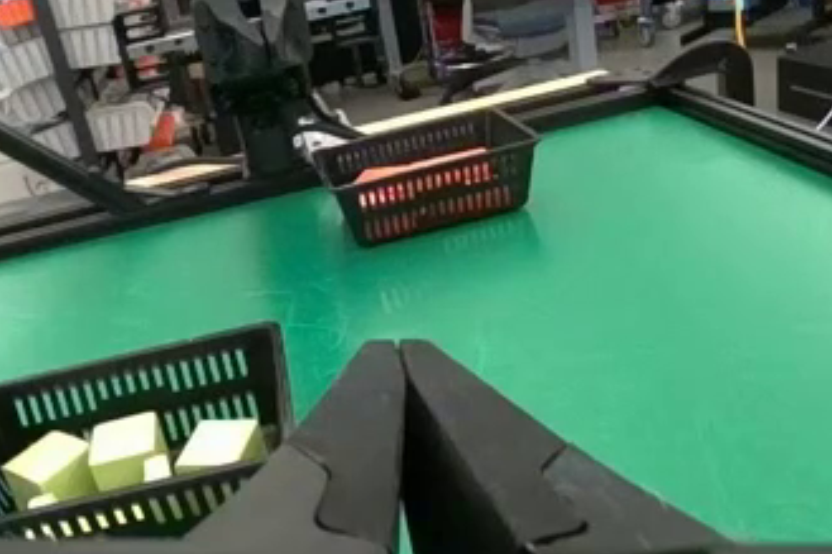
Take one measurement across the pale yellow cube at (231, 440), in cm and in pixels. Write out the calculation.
Actual size ≈ 3.4 cm
Endpoints: (182, 450), (261, 435)
Size in the image = √((261 − 182)² + (450 − 435)²) = 80 px
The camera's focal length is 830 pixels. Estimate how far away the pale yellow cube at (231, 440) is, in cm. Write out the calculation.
Distance from the camera = focal length × actual size ÷ size in the image = 830 × 3.4 ÷ 80 = 35.3 cm
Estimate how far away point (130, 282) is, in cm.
62.7
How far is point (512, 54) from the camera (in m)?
3.267
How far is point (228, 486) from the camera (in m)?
0.303
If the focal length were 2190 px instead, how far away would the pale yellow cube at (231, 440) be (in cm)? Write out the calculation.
Distance from the camera = focal length × actual size ÷ size in the image = 2190 × 3.4 ÷ 80 = 93.1 cm
